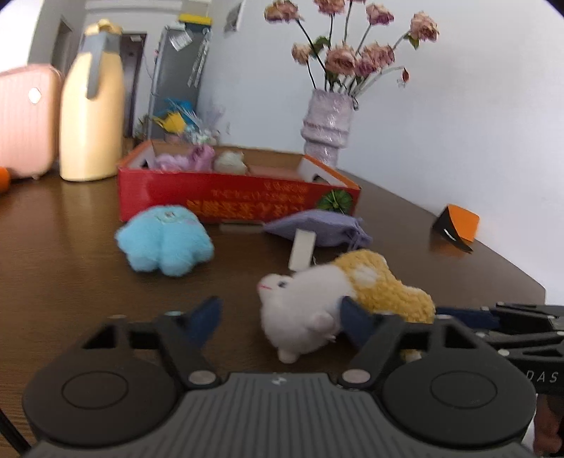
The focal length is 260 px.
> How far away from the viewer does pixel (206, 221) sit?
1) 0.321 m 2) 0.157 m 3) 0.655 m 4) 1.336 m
1
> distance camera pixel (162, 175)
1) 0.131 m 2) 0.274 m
2
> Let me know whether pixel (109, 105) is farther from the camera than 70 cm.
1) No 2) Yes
1
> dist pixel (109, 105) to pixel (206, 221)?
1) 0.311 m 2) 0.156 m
1
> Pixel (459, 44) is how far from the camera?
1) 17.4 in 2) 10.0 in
1
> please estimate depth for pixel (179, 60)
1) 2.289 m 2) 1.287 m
1
